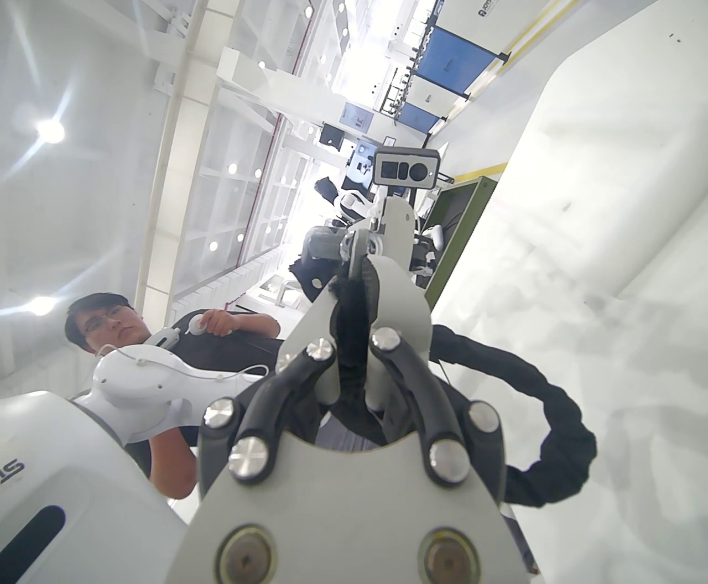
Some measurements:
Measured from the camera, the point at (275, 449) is 0.061 metres away.
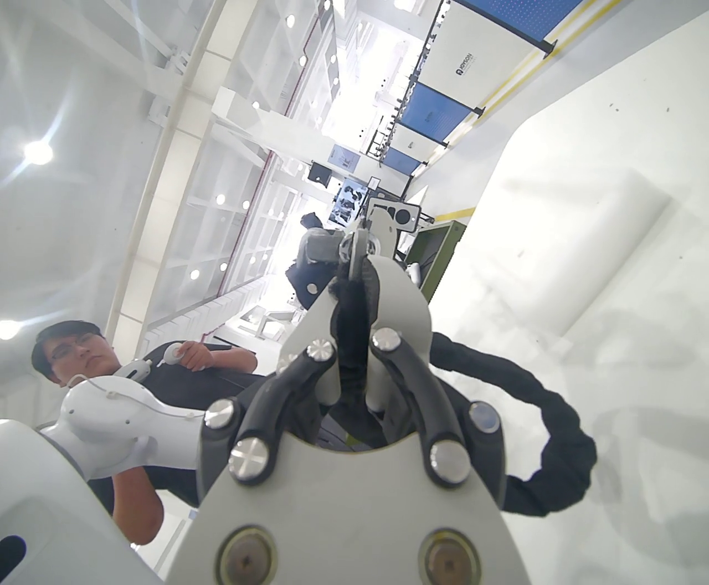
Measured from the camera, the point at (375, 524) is 0.048 metres away.
